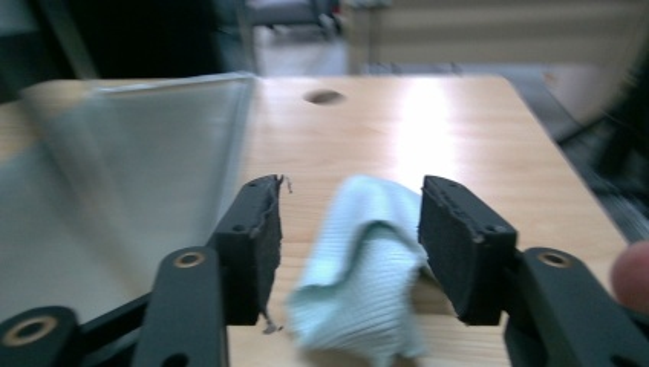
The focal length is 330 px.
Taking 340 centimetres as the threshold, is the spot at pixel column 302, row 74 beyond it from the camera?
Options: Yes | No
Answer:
No
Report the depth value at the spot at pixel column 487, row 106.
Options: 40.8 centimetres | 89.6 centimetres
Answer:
40.8 centimetres
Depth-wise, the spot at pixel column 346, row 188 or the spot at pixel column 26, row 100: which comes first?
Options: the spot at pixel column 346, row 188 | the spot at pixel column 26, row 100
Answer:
the spot at pixel column 346, row 188
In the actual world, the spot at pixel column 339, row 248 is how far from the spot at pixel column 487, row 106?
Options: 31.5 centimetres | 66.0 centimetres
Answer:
31.5 centimetres
